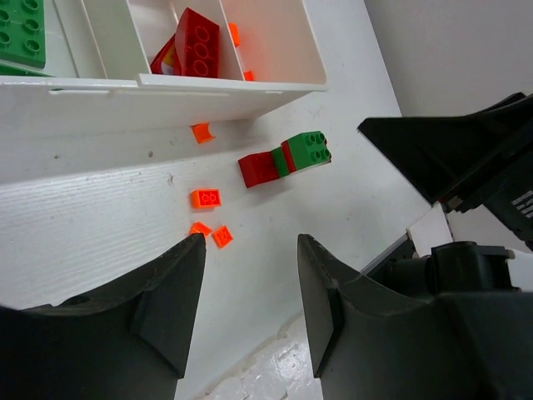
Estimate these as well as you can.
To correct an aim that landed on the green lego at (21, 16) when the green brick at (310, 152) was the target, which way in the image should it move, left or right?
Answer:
right
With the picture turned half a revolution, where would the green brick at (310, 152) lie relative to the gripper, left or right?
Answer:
left
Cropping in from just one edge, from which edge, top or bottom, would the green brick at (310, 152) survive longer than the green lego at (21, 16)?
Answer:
top
